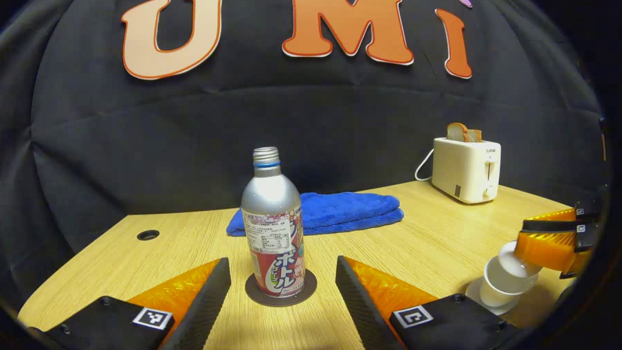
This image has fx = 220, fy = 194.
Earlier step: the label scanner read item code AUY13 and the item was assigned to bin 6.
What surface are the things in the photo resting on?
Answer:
They are on a light wooden table.
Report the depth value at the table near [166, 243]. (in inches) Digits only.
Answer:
13.7
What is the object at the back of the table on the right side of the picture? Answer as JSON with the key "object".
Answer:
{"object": "white toaster"}
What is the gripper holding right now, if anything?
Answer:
Nothing; its jaws are open.
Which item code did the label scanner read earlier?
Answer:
AUY13
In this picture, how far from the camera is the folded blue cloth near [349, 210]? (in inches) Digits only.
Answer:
16.5
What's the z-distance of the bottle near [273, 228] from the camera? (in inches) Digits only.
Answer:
7.7
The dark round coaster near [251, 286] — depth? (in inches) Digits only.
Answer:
9.8
